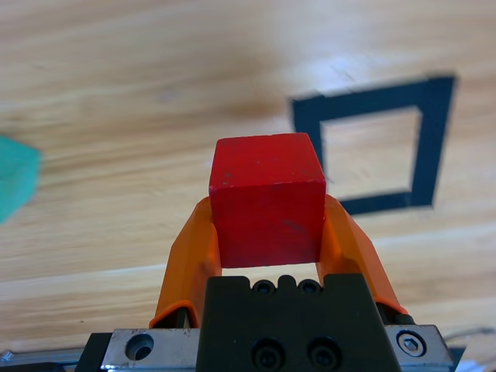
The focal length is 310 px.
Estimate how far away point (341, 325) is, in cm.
6.7
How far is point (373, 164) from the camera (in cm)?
21.7
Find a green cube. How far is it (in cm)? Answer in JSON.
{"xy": [15, 178], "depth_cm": 19.4}
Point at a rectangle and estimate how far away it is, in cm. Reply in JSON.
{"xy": [373, 145], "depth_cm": 20.9}
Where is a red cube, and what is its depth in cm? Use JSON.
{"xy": [266, 198], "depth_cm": 11.1}
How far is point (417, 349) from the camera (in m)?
0.072
